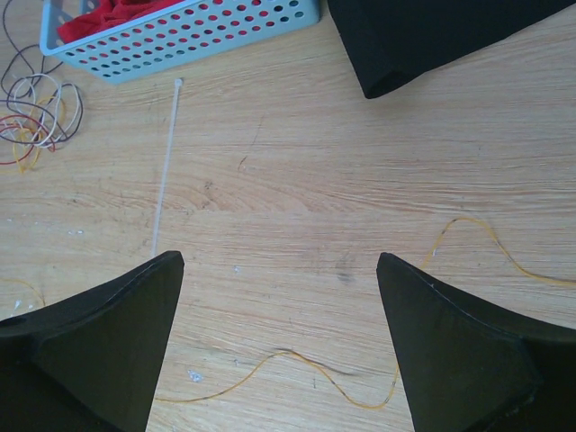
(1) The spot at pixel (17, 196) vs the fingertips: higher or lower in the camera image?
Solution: In the camera image, the spot at pixel (17, 196) appears higher than the fingertips.
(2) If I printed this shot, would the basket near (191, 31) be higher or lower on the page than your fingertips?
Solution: In the shot, the basket near (191, 31) appears higher than the fingertips.
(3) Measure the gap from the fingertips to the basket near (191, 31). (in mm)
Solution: About 288 millimetres from the basket.
